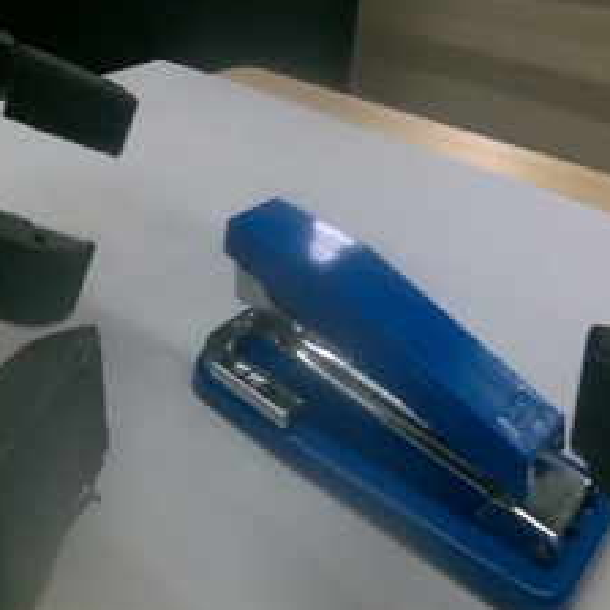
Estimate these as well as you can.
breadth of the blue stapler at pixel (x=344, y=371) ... 60 mm.
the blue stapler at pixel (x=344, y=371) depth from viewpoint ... 177 mm.
